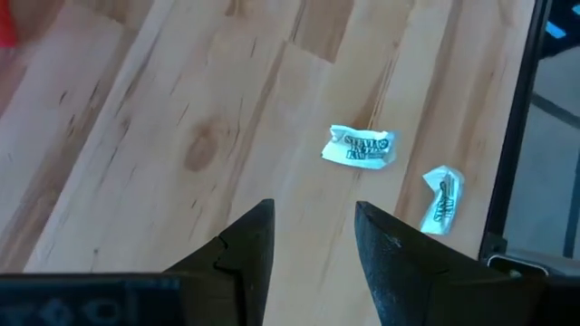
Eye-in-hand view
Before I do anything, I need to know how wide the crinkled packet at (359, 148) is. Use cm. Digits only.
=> 2.8
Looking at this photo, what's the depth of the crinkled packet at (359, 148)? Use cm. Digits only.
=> 22.0
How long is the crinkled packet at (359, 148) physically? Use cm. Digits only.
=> 5.3
